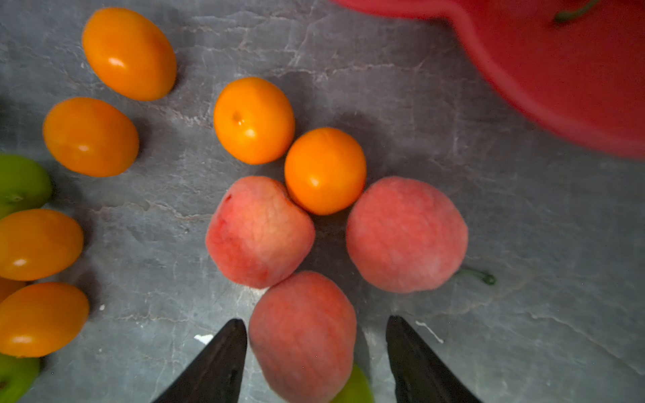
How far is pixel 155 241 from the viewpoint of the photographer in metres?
0.12

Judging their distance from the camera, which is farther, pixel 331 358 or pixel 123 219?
pixel 123 219

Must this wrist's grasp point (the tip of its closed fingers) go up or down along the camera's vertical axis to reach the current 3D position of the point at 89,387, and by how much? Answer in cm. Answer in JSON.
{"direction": "down", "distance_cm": 5.4}

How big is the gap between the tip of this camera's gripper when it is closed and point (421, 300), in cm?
5.2

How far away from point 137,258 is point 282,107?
0.372ft

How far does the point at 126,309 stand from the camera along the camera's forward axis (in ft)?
0.42

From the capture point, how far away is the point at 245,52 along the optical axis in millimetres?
110

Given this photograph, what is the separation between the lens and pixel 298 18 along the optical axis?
10.6cm

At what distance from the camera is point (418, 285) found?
2.91 inches

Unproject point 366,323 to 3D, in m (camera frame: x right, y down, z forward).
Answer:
(0.025, 0.057, 0.112)

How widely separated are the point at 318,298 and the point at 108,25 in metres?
0.13

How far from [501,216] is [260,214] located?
105mm

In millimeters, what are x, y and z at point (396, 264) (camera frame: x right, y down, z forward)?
(26, 19, 74)

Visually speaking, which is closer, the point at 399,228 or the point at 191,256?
the point at 399,228

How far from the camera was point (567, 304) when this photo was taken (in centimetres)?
10.0

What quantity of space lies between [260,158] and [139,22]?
0.236 ft

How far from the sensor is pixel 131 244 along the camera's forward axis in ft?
0.41

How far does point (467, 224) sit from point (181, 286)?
14.8cm

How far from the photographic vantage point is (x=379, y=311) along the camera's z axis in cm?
11.1

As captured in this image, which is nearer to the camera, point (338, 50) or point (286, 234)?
point (286, 234)

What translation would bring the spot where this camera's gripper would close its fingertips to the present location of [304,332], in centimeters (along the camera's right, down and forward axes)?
(-0.5, -0.5, -1.2)

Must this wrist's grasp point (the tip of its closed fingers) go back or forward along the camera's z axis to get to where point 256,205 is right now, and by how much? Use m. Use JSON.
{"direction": "back", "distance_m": 0.017}

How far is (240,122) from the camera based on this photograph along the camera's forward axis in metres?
0.08

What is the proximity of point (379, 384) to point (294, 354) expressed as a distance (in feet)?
0.20

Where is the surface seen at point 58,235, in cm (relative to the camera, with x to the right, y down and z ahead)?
(-12.5, 1.6, 11.0)
